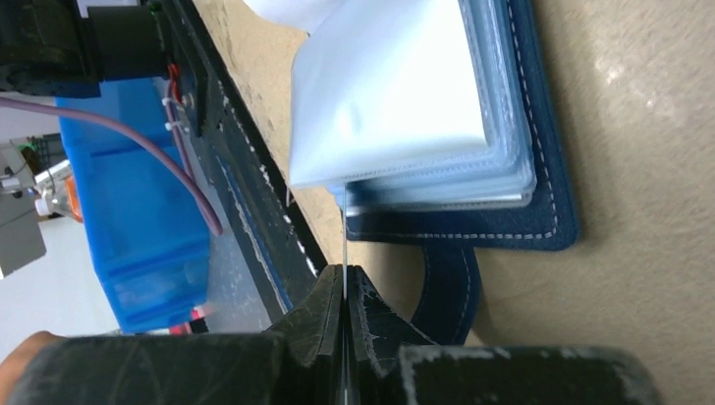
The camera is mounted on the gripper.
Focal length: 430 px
Which is further off, the thin card at pixel 346,230 or the holder at pixel 556,166?
=> The thin card.
Which sits closer to the camera, pixel 522,128 or pixel 41,92, in this frame?
=> Pixel 522,128.
Relative to the camera, is pixel 647,9 nearer than pixel 495,314? (yes/no)
=> Yes.
